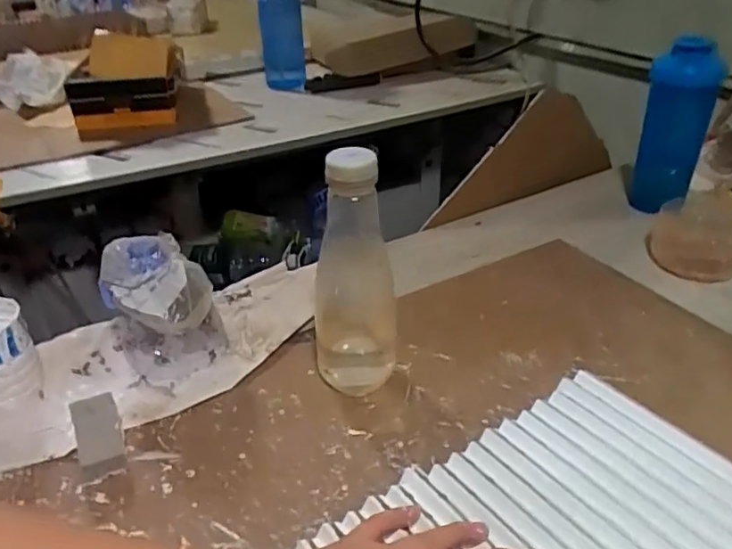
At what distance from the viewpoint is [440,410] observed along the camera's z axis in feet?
1.80

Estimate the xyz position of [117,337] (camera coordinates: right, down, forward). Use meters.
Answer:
(-0.278, 0.070, 0.667)

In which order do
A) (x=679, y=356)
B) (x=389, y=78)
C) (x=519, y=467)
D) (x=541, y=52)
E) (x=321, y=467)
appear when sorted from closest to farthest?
(x=519, y=467)
(x=321, y=467)
(x=679, y=356)
(x=541, y=52)
(x=389, y=78)

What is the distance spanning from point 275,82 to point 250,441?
1.52 m

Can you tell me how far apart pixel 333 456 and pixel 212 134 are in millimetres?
1042

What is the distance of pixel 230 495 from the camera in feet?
1.56

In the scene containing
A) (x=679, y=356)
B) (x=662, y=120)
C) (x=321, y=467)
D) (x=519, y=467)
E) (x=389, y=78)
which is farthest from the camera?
(x=389, y=78)

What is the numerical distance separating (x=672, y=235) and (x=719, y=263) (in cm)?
5.9

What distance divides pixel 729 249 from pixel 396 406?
1.462 ft

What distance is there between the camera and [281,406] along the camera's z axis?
1.840ft

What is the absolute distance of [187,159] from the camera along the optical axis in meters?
1.24

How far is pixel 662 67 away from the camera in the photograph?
76.1 centimetres

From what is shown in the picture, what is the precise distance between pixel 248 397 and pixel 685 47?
0.64 m

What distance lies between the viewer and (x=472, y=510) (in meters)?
0.42

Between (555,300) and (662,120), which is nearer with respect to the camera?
(555,300)

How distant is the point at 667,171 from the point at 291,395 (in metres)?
0.60

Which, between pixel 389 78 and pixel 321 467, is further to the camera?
pixel 389 78

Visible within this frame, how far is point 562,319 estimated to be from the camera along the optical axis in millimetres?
636

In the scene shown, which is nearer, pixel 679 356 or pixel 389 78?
pixel 679 356

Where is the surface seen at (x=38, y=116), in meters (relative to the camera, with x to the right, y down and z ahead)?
(-0.855, -0.413, 1.553)

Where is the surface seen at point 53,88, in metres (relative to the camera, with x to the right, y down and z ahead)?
(-0.905, -0.539, 1.725)

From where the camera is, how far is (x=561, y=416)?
0.48 metres

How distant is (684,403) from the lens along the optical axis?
549 millimetres
